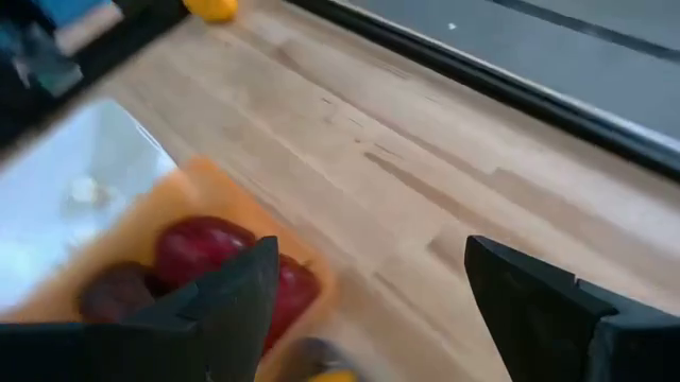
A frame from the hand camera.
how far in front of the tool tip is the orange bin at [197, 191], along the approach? Still 216 mm.
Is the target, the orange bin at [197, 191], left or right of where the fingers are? Left, that's it.
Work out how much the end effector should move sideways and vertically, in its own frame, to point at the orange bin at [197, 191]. Go 158 mm to the left and 61 mm down.
